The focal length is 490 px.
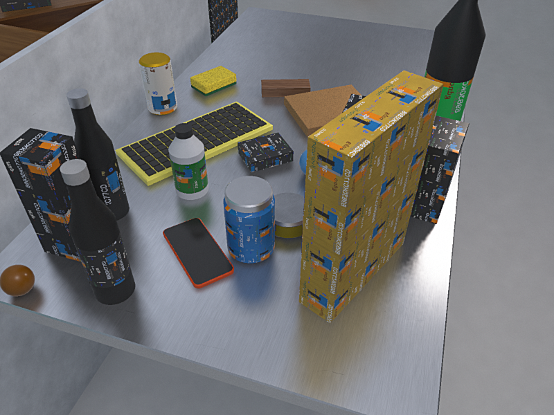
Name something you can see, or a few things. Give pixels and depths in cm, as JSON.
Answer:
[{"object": "can", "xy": [158, 83], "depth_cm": 105.1}, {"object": "bottle", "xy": [97, 153], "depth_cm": 76.1}, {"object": "box", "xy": [438, 168], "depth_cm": 77.9}]

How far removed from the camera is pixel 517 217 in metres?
1.974

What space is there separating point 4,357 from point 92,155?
1.984 ft

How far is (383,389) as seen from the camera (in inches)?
24.64

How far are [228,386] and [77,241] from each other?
93.8 centimetres

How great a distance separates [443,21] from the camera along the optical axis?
872mm

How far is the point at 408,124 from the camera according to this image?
1.930 feet

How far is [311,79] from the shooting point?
4.057ft

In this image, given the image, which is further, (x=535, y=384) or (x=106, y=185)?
(x=535, y=384)

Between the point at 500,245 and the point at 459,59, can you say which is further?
the point at 500,245

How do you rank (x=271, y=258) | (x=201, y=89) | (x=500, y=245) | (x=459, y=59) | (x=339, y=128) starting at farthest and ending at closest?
(x=500, y=245), (x=201, y=89), (x=459, y=59), (x=271, y=258), (x=339, y=128)

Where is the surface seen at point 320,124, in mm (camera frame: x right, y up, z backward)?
(93, 174, -1040)

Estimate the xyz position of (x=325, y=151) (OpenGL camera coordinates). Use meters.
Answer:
(0.052, 0.060, -0.524)

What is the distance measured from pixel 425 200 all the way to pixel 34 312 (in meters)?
0.631

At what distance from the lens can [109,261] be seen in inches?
26.20

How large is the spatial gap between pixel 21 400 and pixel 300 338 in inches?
33.19

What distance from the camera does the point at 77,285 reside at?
0.748 m

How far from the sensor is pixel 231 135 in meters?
1.020
